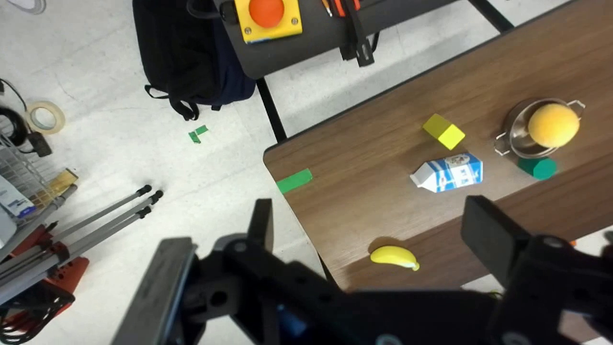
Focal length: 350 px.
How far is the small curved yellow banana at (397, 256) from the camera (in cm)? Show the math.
Real size ≈ 8.5 cm
Edge pixels: (373, 251), (416, 260)
Apparent size = √((416 − 373)² + (260 − 251)²) = 44 px
Depth = focal length × real size ÷ apparent size = 350 × 8.5 ÷ 44 = 67.6 cm
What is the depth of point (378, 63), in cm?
117.8
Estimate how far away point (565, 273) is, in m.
0.095
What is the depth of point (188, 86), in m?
0.957
